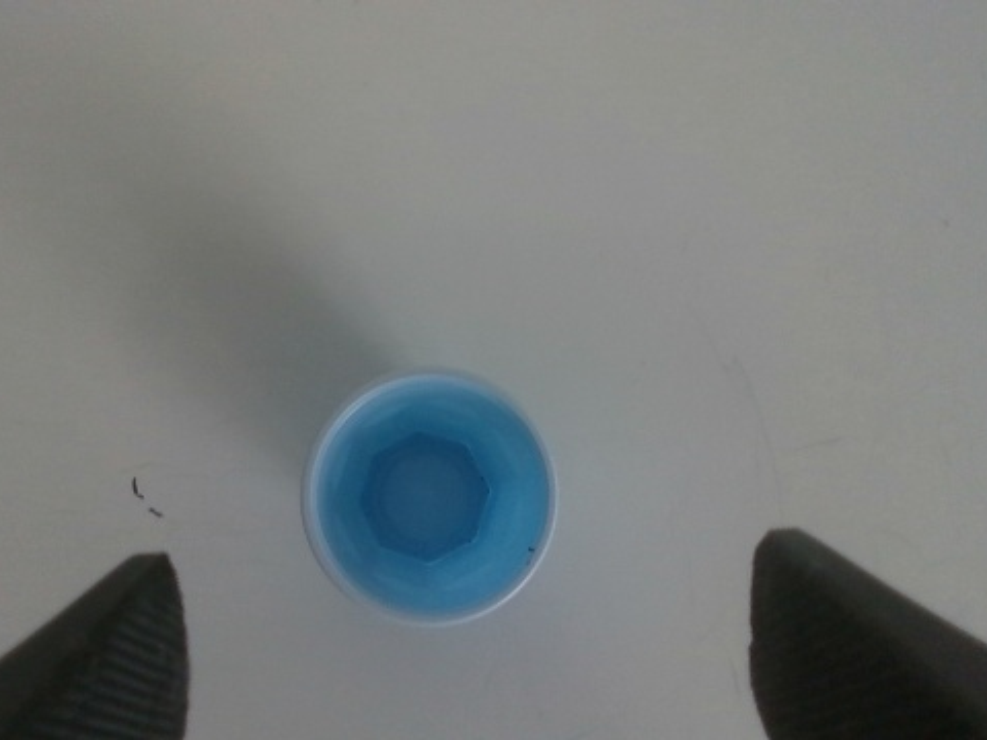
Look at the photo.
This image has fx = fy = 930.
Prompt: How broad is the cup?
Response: Approximately 70 millimeters.

